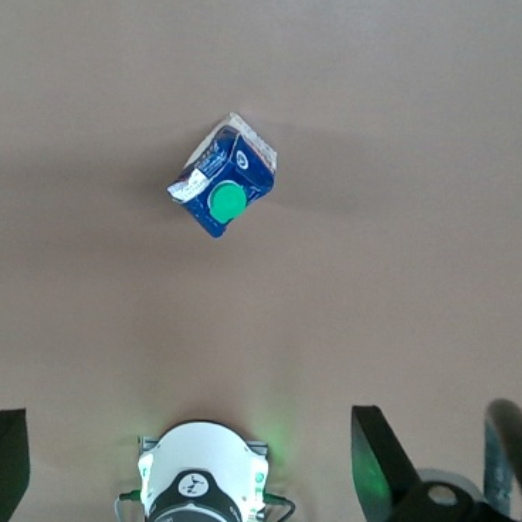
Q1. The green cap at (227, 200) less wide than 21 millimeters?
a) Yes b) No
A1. b)

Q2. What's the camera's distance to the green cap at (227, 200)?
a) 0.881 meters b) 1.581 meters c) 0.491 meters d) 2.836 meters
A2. c)

